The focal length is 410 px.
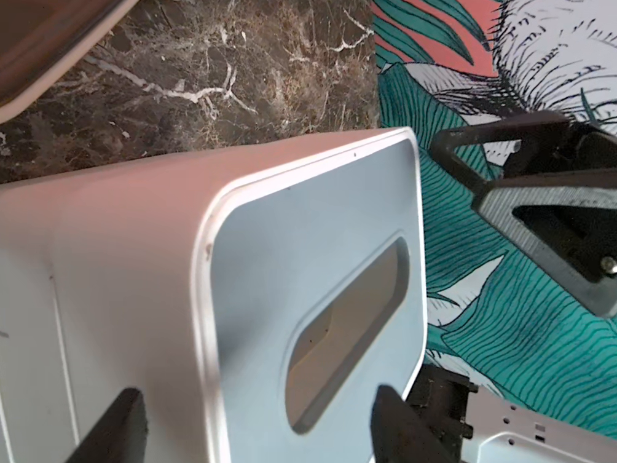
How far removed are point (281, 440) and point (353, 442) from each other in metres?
0.052

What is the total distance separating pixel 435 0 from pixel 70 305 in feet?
2.432

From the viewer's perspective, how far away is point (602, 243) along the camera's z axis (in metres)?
0.213

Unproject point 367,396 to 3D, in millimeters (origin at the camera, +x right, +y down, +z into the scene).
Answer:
(21, 58, 174)

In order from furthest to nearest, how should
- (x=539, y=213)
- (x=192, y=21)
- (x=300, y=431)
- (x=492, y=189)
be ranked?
(x=192, y=21)
(x=539, y=213)
(x=492, y=189)
(x=300, y=431)

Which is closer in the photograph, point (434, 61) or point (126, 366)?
point (126, 366)

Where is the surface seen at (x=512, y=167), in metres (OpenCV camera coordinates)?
(0.123, -0.039, 0.272)

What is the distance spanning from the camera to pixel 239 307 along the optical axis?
0.329 feet

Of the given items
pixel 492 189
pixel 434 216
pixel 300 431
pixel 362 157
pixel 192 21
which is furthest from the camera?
pixel 434 216

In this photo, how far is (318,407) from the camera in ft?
0.463

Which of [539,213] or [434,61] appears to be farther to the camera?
[434,61]

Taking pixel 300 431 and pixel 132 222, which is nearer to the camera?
pixel 132 222

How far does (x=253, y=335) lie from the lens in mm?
106

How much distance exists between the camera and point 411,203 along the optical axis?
8.68 inches

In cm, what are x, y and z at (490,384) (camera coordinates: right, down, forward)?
(31.8, 25.0, 83.8)

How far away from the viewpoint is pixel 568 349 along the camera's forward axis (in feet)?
2.491

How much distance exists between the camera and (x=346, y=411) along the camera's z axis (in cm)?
15.7

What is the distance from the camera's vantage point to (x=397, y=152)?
198 millimetres

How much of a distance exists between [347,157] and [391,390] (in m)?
0.077

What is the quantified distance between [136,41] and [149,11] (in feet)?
0.087

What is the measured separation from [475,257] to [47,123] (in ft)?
2.357

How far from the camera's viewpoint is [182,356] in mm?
92

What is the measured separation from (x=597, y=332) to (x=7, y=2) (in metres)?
0.842
